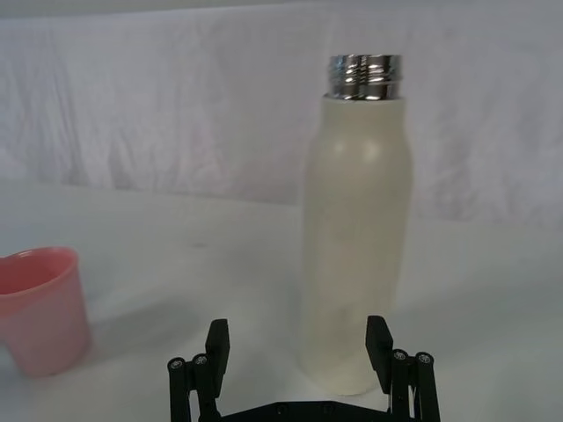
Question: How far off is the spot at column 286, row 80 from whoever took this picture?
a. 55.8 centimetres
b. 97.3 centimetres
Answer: a.

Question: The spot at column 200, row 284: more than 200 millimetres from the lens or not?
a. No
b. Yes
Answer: b.

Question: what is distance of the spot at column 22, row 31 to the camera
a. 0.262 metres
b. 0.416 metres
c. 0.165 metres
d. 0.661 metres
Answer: d.

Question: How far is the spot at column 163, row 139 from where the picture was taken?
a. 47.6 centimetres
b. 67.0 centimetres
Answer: b.

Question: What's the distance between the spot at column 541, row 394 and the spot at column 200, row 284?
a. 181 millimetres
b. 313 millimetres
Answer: b.

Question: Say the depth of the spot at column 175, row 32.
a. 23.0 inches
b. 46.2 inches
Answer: a.

